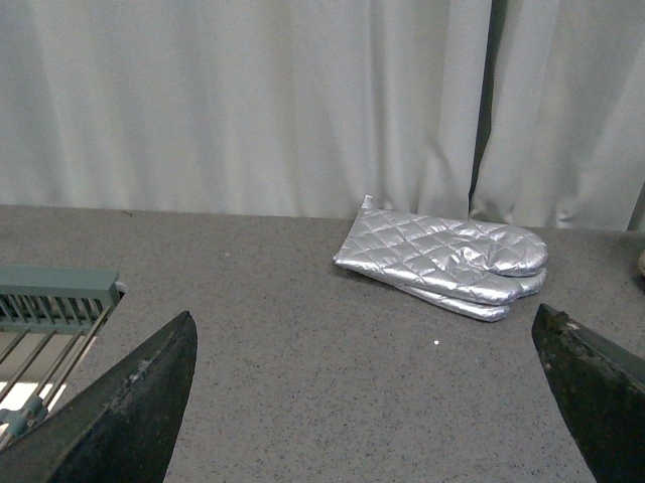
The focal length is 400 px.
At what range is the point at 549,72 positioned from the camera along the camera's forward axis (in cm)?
53.2

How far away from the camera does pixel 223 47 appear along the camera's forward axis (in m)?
0.527

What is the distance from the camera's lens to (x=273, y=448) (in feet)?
1.106

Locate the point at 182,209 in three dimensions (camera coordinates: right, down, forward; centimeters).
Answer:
(-23.1, -6.2, 66.5)

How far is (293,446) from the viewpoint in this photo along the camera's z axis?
33.8 cm

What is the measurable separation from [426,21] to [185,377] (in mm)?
540

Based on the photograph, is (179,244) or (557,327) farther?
(179,244)

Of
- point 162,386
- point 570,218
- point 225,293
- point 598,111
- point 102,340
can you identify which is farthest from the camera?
point 570,218

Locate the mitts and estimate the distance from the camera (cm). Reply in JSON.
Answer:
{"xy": [449, 259], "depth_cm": 51.0}

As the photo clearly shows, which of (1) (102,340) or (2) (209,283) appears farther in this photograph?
(2) (209,283)

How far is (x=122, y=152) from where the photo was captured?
614 millimetres

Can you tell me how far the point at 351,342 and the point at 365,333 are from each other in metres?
0.021

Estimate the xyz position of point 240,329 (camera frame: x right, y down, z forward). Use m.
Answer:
(-0.092, 0.092, 0.450)

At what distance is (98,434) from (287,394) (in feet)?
1.102

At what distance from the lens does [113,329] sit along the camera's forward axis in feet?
1.475

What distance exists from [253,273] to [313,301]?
0.317ft

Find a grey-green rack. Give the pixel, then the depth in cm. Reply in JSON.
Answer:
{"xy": [50, 302], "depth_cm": 48.9}

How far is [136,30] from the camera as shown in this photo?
0.520 metres

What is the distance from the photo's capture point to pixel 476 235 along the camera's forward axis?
551mm
